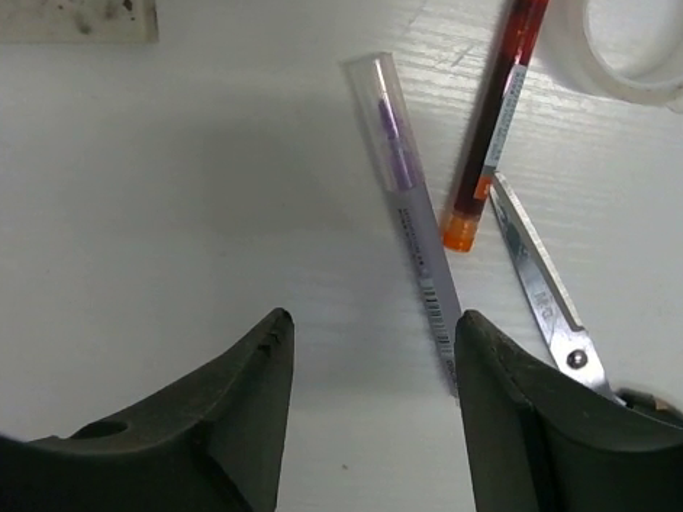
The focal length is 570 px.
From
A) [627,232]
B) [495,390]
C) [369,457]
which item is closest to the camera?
[495,390]

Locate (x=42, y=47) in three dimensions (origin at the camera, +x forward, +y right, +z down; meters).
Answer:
(0.163, -0.084, -0.059)

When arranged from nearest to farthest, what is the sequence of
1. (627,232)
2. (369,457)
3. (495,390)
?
1. (495,390)
2. (627,232)
3. (369,457)

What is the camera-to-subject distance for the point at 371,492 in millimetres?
216

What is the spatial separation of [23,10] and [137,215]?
0.203 ft

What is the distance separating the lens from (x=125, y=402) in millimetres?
203

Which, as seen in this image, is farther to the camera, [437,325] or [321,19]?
[437,325]

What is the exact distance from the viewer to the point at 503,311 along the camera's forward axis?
0.190m

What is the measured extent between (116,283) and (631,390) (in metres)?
0.181

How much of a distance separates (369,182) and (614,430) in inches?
4.64

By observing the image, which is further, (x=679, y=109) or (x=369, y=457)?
(x=369, y=457)

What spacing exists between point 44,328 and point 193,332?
0.048 metres

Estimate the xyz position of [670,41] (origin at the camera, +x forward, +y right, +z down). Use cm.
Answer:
(15.9, 9.7, -6.4)

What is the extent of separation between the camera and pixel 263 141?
0.171 metres

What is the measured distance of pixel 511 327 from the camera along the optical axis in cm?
19.3

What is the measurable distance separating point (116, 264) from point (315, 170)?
7.0cm

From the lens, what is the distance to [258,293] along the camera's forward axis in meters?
0.188

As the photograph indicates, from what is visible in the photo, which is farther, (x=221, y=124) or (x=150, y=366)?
(x=150, y=366)

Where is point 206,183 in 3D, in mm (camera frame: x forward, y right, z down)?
(176, -41, -22)

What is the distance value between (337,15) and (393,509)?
0.177 metres

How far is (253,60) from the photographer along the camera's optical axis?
16.3 centimetres

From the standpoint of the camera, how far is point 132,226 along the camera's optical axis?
18.1cm

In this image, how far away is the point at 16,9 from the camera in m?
0.151
